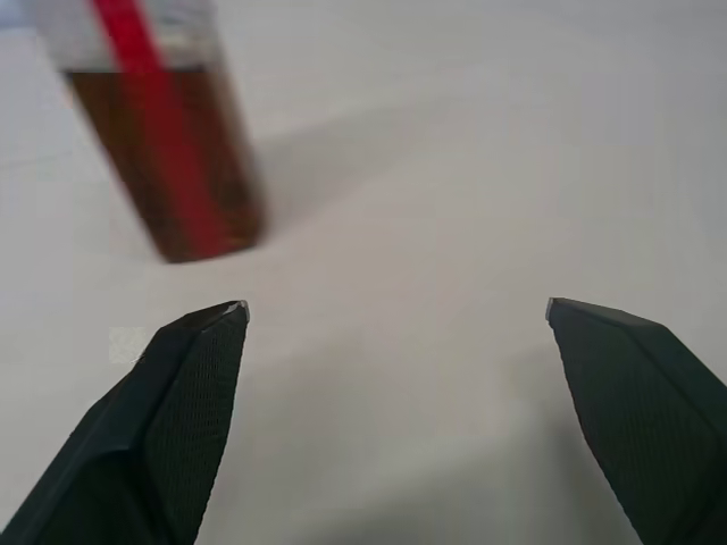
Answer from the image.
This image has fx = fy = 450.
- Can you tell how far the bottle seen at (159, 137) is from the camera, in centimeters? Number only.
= 14.0
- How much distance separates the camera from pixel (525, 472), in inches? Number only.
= 3.9
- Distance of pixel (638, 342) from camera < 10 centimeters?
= Yes
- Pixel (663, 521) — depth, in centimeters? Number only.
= 6.5
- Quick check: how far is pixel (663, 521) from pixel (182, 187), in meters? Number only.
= 0.152
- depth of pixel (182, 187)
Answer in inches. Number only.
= 6.0
